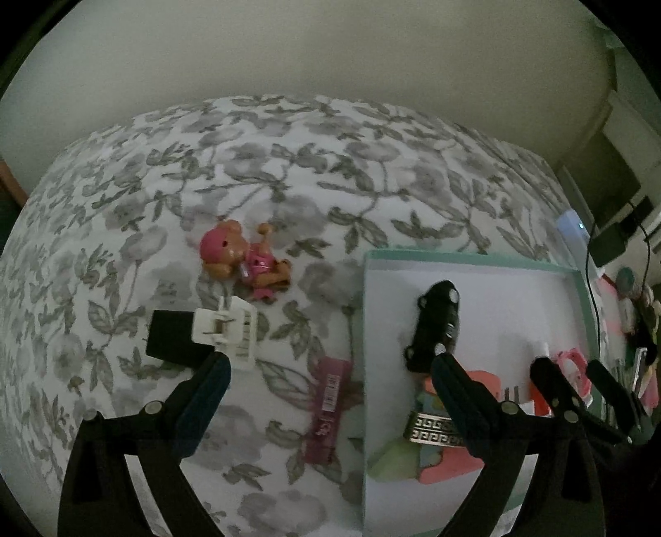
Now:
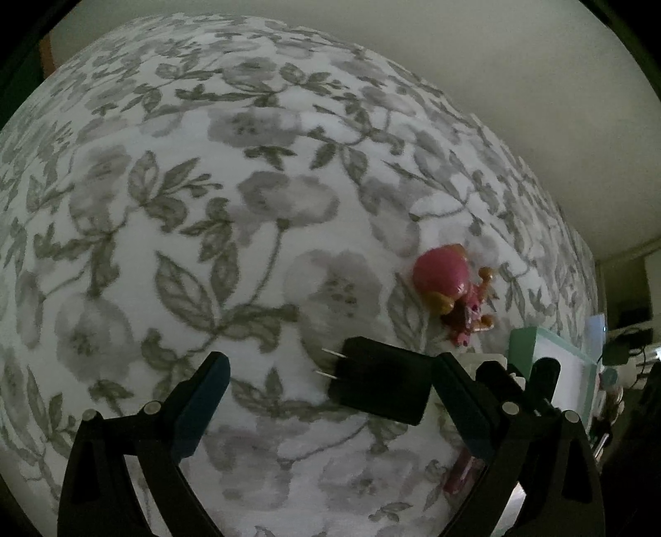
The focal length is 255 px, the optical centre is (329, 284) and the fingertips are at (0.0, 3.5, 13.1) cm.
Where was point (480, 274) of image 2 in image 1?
[260, 231]
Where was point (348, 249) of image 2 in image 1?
[171, 261]
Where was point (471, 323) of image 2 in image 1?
[252, 276]
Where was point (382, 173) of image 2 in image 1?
[190, 200]
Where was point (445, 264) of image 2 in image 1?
[207, 240]
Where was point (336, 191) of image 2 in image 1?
[166, 228]
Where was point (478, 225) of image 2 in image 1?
[280, 192]
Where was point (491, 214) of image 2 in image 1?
[319, 173]
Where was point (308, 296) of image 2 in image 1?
[150, 298]
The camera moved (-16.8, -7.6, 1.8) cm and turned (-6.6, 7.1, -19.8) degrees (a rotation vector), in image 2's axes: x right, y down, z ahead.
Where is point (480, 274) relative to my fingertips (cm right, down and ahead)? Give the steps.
Match in image 1: (260, 231)
Lens distortion: too large to triangulate
Depth ~ 16.3 cm
Right of the camera ~ 11.1 cm
Down from the camera ~ -0.7 cm
Offset = (right, down, depth) - fingertips = (11.1, -0.7, 16.3) - (0.0, 3.5, 13.1) = (11.1, -4.2, 3.2) cm
Between the fingers? no
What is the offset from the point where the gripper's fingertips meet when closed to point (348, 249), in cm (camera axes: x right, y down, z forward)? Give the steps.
Match in image 1: (171, 261)
Lens distortion: too large to triangulate
Depth ~ 16.5 cm
Right of the camera = (x - centre x) * depth / focal length = (348 - 329) * 16.5 / 255 = 1.2 cm
Down from the camera = (y - centre y) * depth / focal length = (249 - 284) * 16.5 / 255 = -2.3 cm
Offset = (right, down, depth) - fingertips = (1.2, -2.3, 16.5) - (0.0, 3.5, 13.1) = (1.2, -5.8, 3.4) cm
Between the fingers? no
